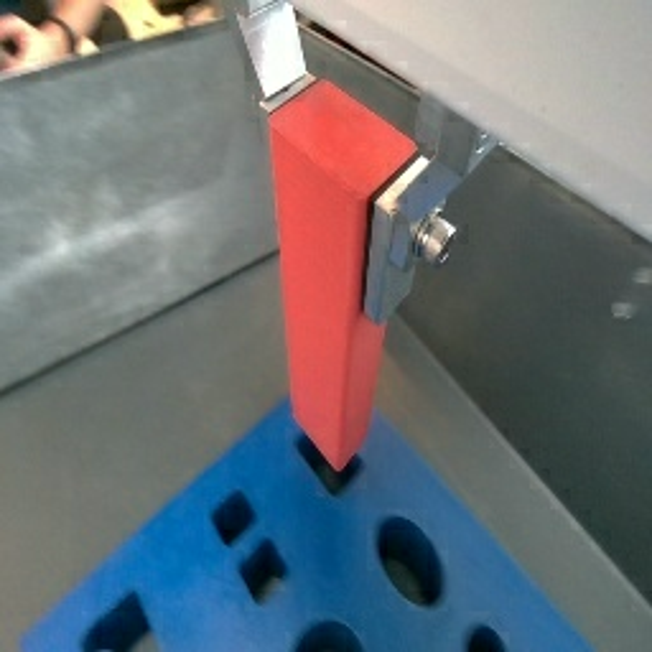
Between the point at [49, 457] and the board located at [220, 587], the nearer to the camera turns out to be the board located at [220, 587].
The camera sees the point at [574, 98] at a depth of 0.060 m.
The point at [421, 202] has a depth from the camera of 0.108 m.
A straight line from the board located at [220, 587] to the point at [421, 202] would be 0.200 m long.
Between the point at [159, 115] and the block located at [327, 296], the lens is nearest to the block located at [327, 296].
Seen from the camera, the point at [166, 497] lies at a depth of 0.310 m.
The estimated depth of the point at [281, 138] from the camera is 0.120 m.
